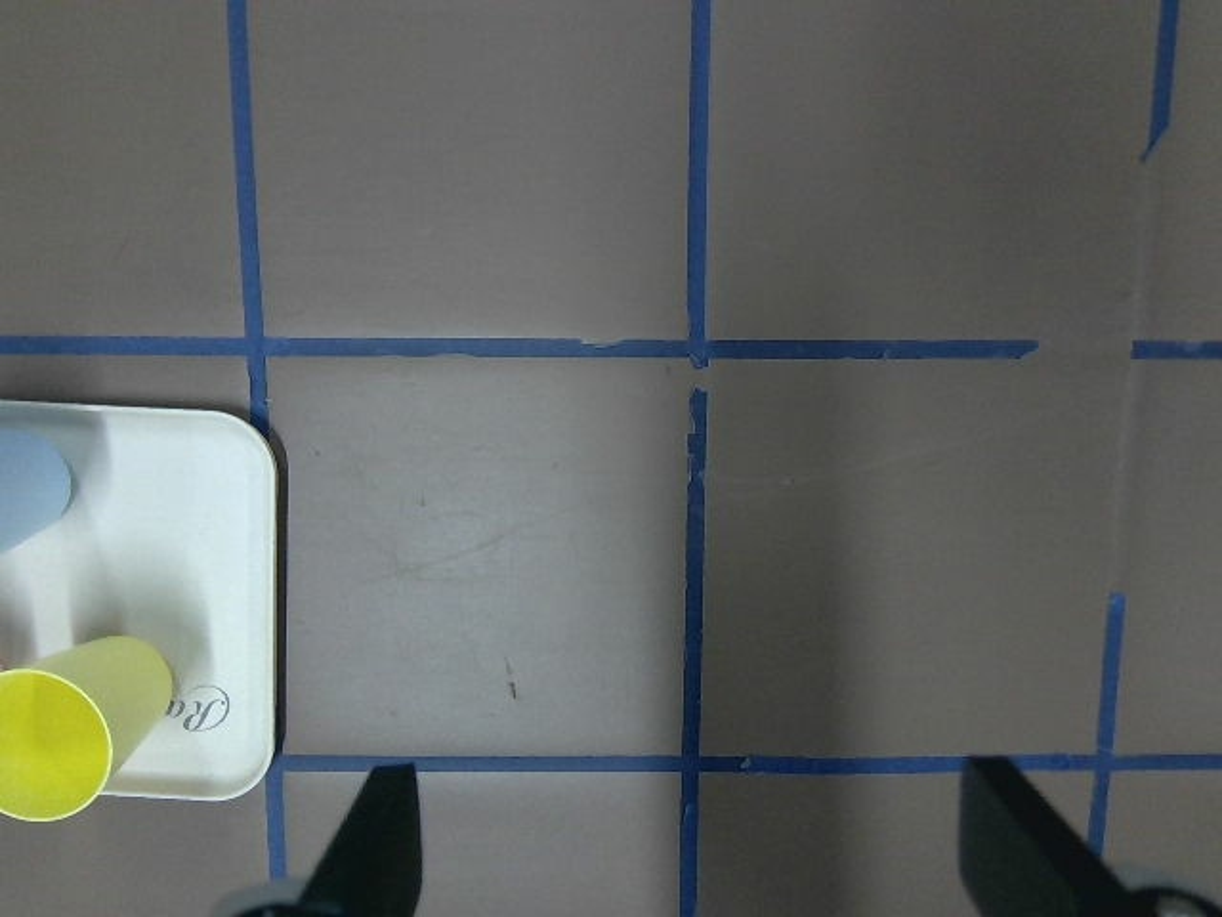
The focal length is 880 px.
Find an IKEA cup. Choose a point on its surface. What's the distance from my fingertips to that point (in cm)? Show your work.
Where the fingertips would meet: at (684, 778), depth: about 16.0 cm
IKEA cup: at (65, 734), depth: about 47.0 cm
Ahead = object depth - fingertip depth = 47.0 - 16.0 = 31.0 cm
Right of the fingertips: about -30.8 cm
Down from the fingertips: about 9.0 cm
Total distance = sqrt(ahead^2 + right^2 + down^2) = sqrt(31.0^2 + (-30.8)^2 + 9.0^2) = 44.6 cm
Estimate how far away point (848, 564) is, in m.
0.496
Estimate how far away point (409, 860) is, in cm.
13.9
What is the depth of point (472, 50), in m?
0.454
